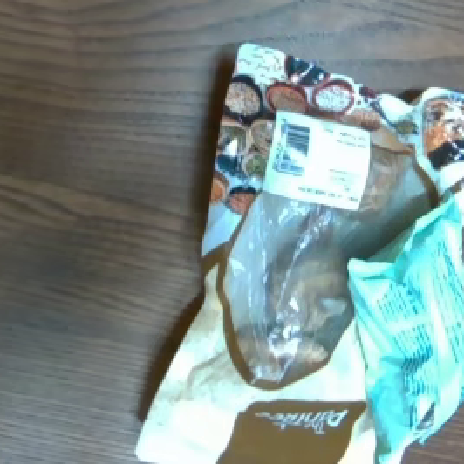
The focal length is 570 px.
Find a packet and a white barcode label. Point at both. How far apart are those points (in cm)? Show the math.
Packet: pixel (325, 367), depth ≈ 29.3 cm
White barcode label: pixel (316, 171), depth ≈ 27.5 cm
Gap across the image ≈ 10.1 cm
Depth gap = 29.3 - 27.5 = 1.8 cm
Distance = √(gap across the image² + depth gap²) = √(10.1² + 1.8²) = 10.3 cm
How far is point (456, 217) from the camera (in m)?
0.294
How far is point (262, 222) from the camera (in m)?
0.279
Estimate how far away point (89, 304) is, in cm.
31.0
